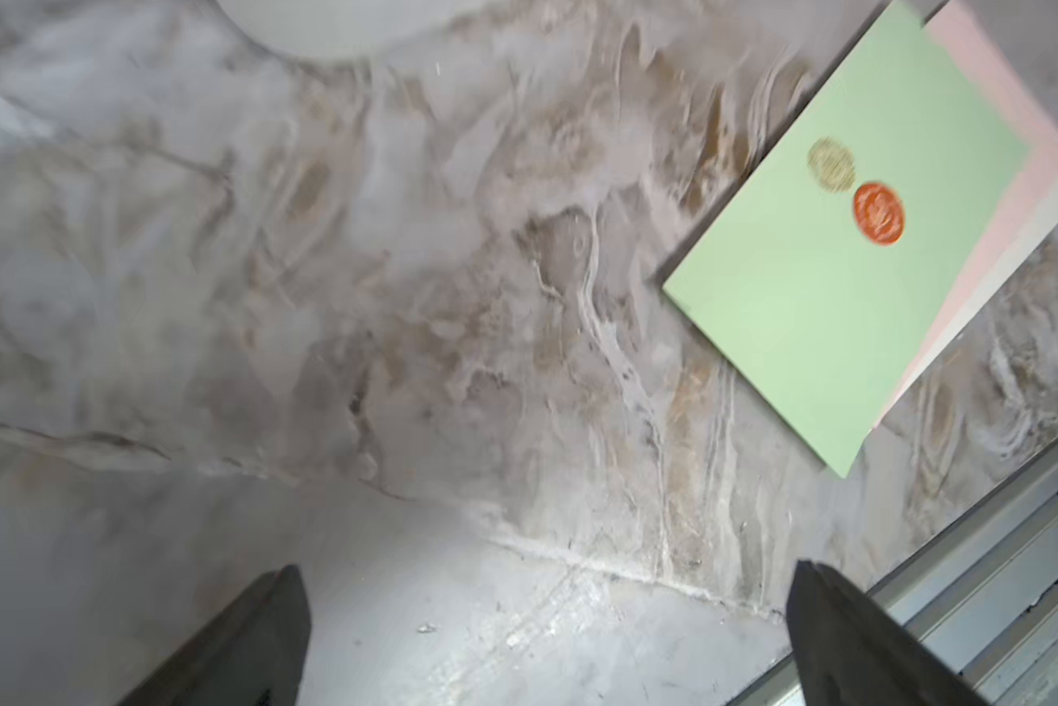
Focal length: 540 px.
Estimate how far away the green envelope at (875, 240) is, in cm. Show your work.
True size ≈ 11.6 cm
Edge pixels: (768, 154), (945, 297)
Apparent size = √((945 - 768)² + (297 - 154)²) = 228 px
Distance = focal length × true size / apparent size = 540 × 11.6 / 228 = 27.5 cm
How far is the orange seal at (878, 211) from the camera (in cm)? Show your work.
True size ≈ 3.1 cm
Edge pixels: (878, 182), (878, 244)
Apparent size = 244 - 182 = 62 px
Distance = focal length × true size / apparent size = 540 × 3.1 / 62 = 27.0 cm
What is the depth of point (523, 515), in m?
0.206
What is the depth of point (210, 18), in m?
0.214
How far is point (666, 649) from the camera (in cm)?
20.9
